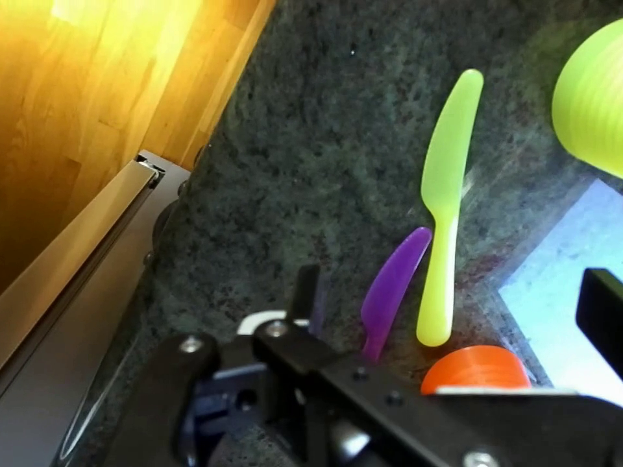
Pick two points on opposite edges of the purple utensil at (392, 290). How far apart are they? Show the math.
True span ≈ 2.1 cm
Edge pixels: (372, 282), (403, 295)
Span in pixels = √((403 - 372)² + (295 - 282)²) = 34 px
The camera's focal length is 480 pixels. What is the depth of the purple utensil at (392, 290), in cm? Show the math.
Depth = focal length · true span / span in pixels = 480 · 2.1 / 34 = 29.6 cm
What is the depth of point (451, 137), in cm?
25.0
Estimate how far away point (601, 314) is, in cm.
14.4
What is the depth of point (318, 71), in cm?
22.9
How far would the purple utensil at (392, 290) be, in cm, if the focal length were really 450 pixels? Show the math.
Depth = focal length · true span / span in pixels = 450 · 2.1 / 34 = 27.8 cm
